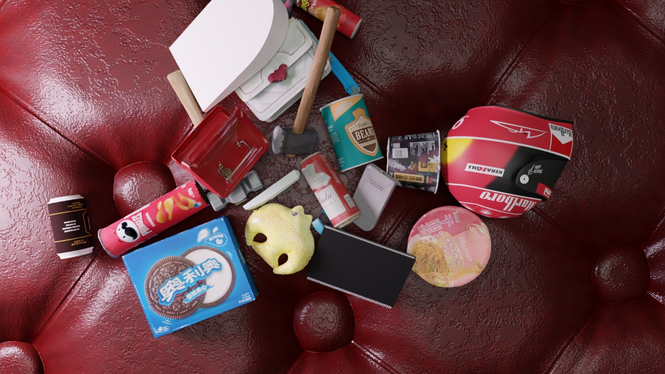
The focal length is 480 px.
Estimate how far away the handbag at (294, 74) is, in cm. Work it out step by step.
Edges: (313, 34), (253, 113)
Actual size parallel to the image plane ≈ 21.3 cm
Apparent size = √((313 - 253)² + (113 - 34)²) = 99 px
Distance from the camera = focal length · actual size / apparent size = 480 · 21.3 / 99 = 103.3 cm
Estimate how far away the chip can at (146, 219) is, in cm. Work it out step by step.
Edges: (102, 246), (201, 193)
Actual size parallel to the image plane ≈ 24.4 cm
Apparent size = √((201 - 102)² + (246 - 193)²) = 112 px
Distance from the camera = focal length · actual size / apparent size = 480 · 24.4 / 112 = 104.6 cm
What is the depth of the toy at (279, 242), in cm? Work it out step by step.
Edges: (279, 203), (279, 274)
Actual size parallel to the image plane ≈ 15.7 cm
Apparent size = 274 - 203 = 71 px
Distance from the camera = focal length · actual size / apparent size = 480 · 15.7 / 71 = 106.1 cm
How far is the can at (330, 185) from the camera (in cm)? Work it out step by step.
Edges: (309, 155), (350, 223)
Actual size parallel to the image plane ≈ 17.5 cm
Apparent size = √((350 - 309)² + (223 - 155)²) = 79 px
Distance from the camera = focal length · actual size / apparent size = 480 · 17.5 / 79 = 106.3 cm
